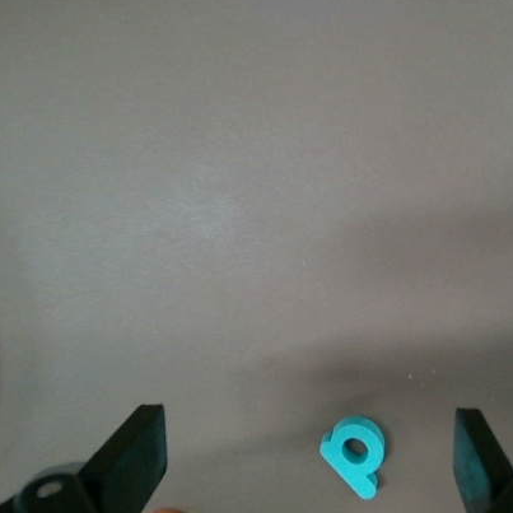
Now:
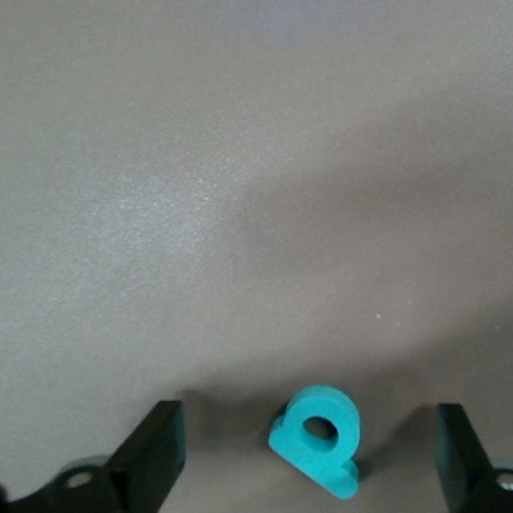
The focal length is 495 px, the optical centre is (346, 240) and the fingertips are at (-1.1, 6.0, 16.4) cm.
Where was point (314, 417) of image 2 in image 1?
[353, 439]
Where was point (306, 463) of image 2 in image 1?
[342, 469]
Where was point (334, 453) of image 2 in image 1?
[363, 465]
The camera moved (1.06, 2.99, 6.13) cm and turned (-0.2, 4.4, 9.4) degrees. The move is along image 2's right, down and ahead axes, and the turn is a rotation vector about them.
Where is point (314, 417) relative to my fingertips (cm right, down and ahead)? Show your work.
Match in image 1: (353, 439)
Lens distortion: small
With the camera's turn undone = (353, 439) rotated by (0.2, -4.4, -9.4) degrees = (347, 436)
Disparity in x = 347 - 314 = 33 px
Pixels from centre = 347 - 346 = 1 px
Depth = (focal length * move right - pixels from centre * move ahead) / disparity = (495 * 1.06 - 1 * 6.13) / 33 = (524.7 - 6.13) / 33 = 518.57 / 33 = 15.7 cm
Right of the camera = (x - centre x) * depth / focal length = (314 - 346) * 15.7 / 495 = -1.0 cm
Down from the camera = (y - centre y) * depth / focal length = (417 - 240) * 15.7 / 495 = 5.6 cm
From the fingertips = (right, down, depth) - fingertips = (-1.0, 5.6, 15.7) - (-1.1, 6.0, 16.4) = (0.1, -0.4, -0.7) cm
Is that point where the fingertips would close? yes
